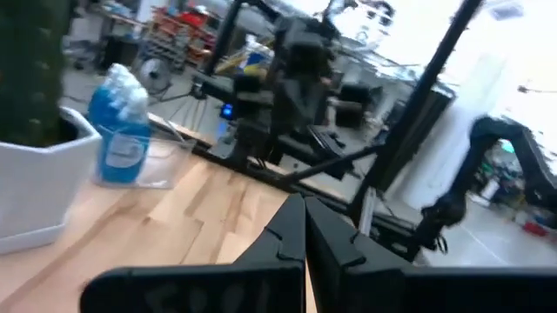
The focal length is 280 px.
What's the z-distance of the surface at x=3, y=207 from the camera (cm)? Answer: Approximately 27.9 cm.
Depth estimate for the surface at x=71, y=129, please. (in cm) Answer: Approximately 33.4 cm.
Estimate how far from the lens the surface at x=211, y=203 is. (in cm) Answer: Approximately 51.3 cm.
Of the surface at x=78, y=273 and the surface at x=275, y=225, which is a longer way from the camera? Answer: The surface at x=78, y=273.
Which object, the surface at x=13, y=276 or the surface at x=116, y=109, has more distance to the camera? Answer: The surface at x=116, y=109.
